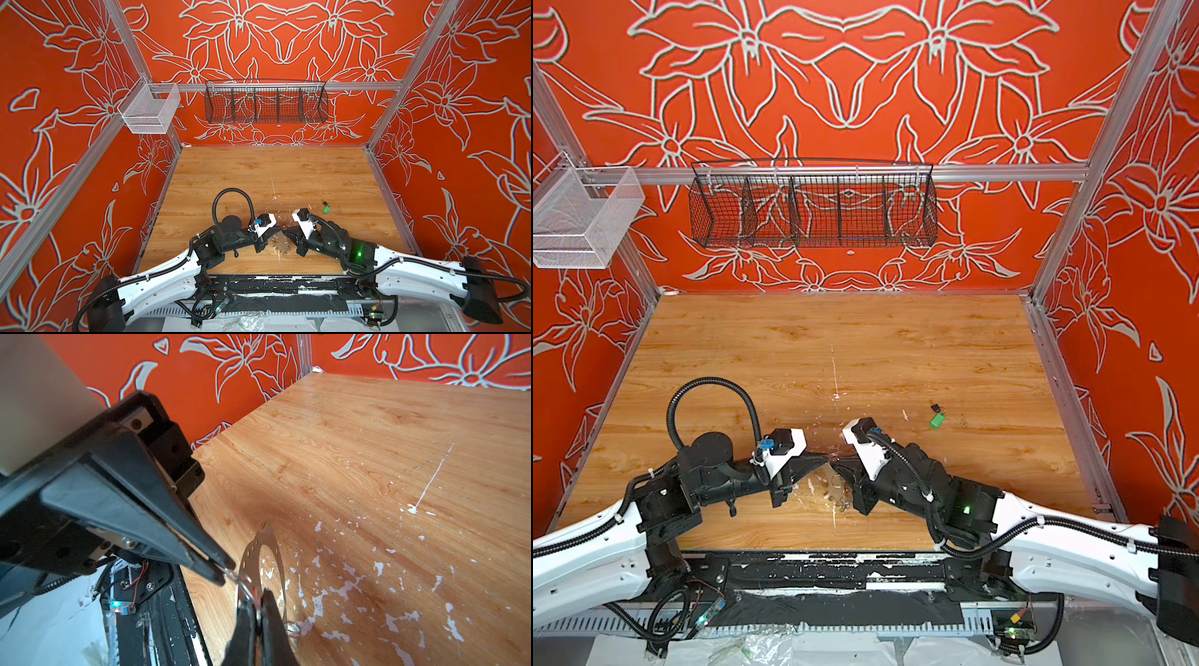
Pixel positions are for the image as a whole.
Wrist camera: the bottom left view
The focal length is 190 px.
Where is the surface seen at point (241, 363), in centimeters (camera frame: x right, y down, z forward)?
(-6.2, -42.8, 64.3)

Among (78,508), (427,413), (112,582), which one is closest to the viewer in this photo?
(78,508)

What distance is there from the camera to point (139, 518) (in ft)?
0.257

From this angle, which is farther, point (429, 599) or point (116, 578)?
point (116, 578)

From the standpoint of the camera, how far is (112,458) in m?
0.085

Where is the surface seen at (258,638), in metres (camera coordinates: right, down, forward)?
(-0.001, 0.049, 0.068)

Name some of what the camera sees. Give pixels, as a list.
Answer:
- small wire split ring [242, 582]

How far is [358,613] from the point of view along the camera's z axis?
22.4 centimetres

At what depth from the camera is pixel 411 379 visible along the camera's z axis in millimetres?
522

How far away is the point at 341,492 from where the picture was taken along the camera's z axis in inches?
13.46

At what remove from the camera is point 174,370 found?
0.545 meters

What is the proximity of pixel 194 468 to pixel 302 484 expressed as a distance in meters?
0.278

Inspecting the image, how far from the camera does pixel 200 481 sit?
156mm

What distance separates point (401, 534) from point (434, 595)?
0.252ft

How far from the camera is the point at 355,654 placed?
20.3 centimetres

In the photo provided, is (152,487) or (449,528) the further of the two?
(449,528)

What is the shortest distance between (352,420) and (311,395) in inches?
8.61

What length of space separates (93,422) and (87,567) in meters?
0.082
